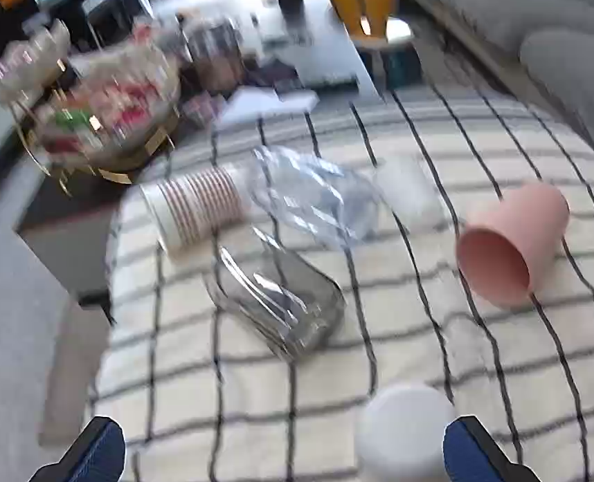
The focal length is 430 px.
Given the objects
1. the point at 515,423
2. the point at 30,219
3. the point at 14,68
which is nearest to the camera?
the point at 515,423

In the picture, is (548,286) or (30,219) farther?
(30,219)

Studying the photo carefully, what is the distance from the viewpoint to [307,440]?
273 mm

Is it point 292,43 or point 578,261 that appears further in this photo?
point 292,43

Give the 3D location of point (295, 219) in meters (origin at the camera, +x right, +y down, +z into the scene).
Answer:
(-0.001, -0.019, 0.375)

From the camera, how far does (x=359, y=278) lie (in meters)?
0.364

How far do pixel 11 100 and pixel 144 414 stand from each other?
0.546 meters

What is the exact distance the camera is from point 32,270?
1.195 metres

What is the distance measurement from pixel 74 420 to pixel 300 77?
0.899 m

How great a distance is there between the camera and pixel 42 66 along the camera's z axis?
0.532m

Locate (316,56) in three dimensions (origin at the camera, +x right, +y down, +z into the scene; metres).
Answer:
(0.044, -0.419, 0.897)

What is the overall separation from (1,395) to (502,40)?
5.697ft

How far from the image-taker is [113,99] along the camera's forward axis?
0.702m

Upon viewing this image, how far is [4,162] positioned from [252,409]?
6.529 feet

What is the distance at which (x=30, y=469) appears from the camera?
2.434 feet

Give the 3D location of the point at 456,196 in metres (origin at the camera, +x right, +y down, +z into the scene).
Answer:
(0.161, -0.049, 0.411)

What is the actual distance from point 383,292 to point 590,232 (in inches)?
9.11

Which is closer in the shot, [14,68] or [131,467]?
[131,467]

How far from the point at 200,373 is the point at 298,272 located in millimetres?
114

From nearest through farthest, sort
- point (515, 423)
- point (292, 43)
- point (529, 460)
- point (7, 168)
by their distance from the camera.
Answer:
point (529, 460)
point (515, 423)
point (292, 43)
point (7, 168)

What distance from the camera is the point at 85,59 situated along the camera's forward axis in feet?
2.411

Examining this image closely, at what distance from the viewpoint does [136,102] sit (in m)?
0.676

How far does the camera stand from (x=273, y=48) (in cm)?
97.0
